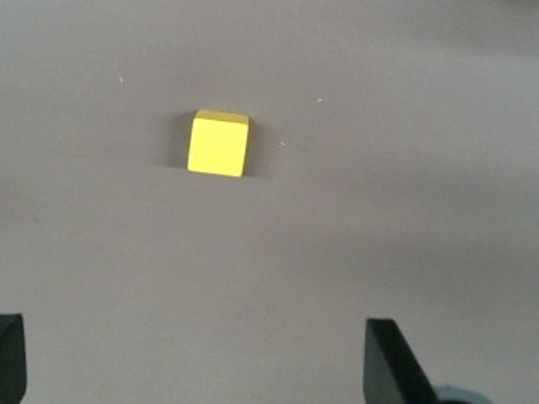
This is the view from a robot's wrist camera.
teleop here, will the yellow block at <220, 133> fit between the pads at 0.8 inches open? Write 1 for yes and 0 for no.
0
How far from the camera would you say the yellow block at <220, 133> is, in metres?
0.510 metres
